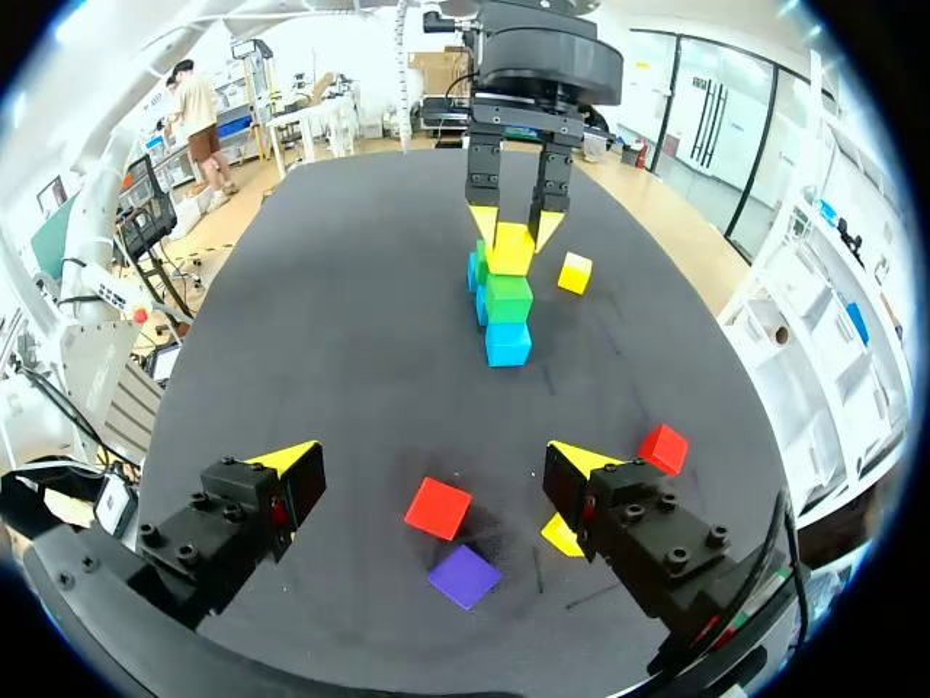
**Question:** Pulled directly away from the camera, would the yellow cube at (576, 269) lead the way ahead of the purple cube at (462, 575)?
**Answer:** Yes

**Question:** Compared with the yellow cube at (576, 269), does the red cube at (438, 509) need the focus ring turned more toward minimum focus?
**Answer:** Yes

**Question:** Which has less clearance from the photo's bottom edge, the purple cube at (462, 575) or the blue cube at (509, 342)?
**Answer:** The purple cube

**Question:** If this scene were split into depth-ordered layers for compositing, would the layer for the blue cube at (509, 342) sit above the layer for the red cube at (438, 509)?
**Answer:** No

